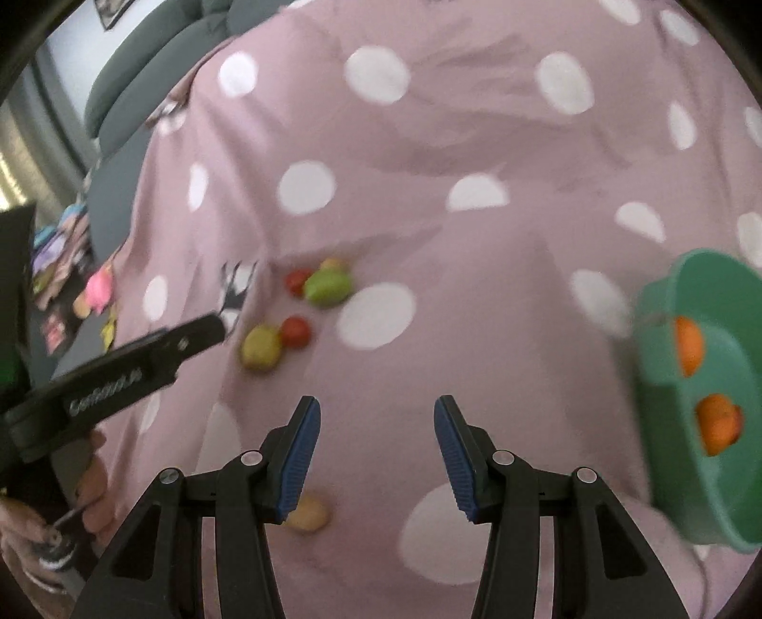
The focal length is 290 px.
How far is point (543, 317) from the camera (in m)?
0.186
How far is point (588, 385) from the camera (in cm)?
13.9
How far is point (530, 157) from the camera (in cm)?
24.9
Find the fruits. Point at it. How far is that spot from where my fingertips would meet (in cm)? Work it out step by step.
Where the fingertips would meet: at (382, 407), depth ~ 12.9 cm
Fruits: at (260, 350), depth ~ 22.8 cm
Ahead = object depth - fingertip depth = 22.8 - 12.9 = 9.9 cm
Right of the fingertips ~ -10.0 cm
Down from the fingertips ~ -1.6 cm
Straight-line distance = sqrt(ahead**2 + right**2 + down**2) = sqrt(9.9**2 + (-10.0)**2 + (-1.6)**2) = 14.2 cm
